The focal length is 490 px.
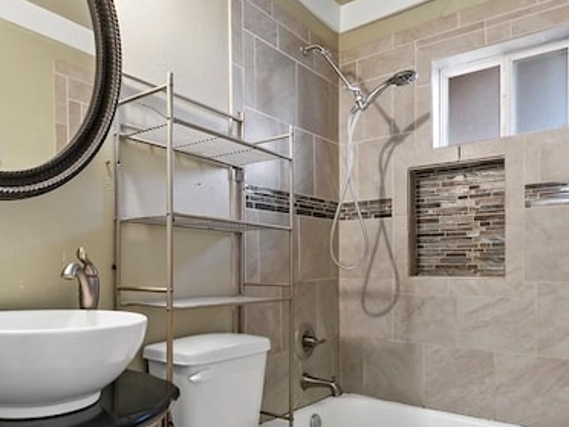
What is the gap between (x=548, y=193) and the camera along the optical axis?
6.94 ft

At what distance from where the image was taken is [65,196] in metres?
1.41

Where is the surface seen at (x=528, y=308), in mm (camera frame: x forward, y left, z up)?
(2120, -1036, -409)

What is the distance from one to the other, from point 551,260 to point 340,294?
1007mm

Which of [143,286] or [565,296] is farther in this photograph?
[565,296]

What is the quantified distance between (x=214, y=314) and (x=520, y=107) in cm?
168

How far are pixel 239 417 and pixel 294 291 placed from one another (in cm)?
74

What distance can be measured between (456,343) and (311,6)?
178 centimetres

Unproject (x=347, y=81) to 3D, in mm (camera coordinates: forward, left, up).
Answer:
(2675, -329, 685)

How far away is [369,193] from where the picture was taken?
8.53 feet

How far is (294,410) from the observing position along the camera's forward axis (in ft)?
7.15

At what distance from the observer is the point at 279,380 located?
2139 millimetres

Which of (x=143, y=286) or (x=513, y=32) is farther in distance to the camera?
(x=513, y=32)

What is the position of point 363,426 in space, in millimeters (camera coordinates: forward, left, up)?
(2353, -384, -1043)

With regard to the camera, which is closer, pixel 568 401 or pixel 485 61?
pixel 568 401

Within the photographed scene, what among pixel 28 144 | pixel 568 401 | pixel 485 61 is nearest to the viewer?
pixel 28 144

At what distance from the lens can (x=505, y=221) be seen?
7.28 ft

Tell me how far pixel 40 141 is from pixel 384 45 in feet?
6.10

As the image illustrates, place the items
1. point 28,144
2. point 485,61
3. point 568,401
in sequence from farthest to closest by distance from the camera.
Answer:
point 485,61
point 568,401
point 28,144

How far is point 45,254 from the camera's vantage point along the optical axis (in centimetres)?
134

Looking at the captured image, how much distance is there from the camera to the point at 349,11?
274cm

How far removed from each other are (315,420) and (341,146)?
141 cm

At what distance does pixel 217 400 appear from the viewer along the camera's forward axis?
1.55m
